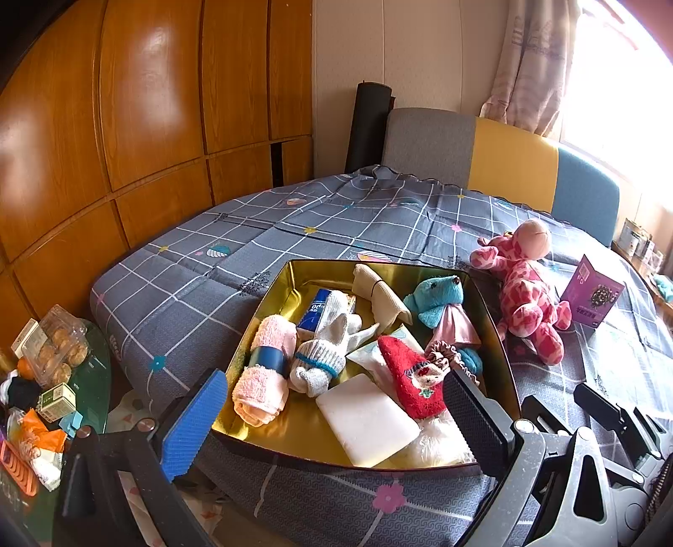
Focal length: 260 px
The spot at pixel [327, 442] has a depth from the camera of 21.6 cm.
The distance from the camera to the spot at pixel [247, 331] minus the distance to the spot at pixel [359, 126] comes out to -74.8 cm.
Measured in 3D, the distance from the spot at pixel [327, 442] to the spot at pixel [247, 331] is 14.1 cm.
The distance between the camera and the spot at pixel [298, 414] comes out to 24.0 cm.
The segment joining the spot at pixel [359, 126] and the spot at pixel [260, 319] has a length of 109.5 cm.
